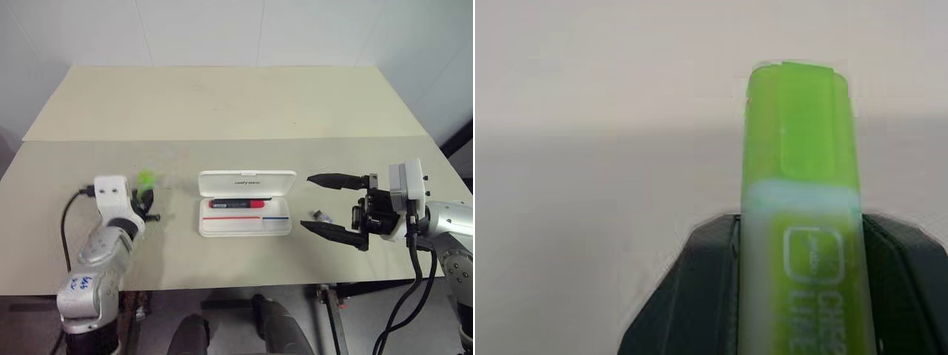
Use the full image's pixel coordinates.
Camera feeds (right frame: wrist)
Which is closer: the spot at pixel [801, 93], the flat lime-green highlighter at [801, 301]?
The flat lime-green highlighter at [801, 301].

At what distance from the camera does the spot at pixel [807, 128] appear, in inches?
Roughly 4.0 inches.

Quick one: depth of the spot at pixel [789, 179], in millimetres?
Roughly 92 millimetres.

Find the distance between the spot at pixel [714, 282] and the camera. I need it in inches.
Roughly 2.8 inches.

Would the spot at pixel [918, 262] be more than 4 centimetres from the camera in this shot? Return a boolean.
True

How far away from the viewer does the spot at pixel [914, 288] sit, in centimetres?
Roughly 6.5 centimetres.

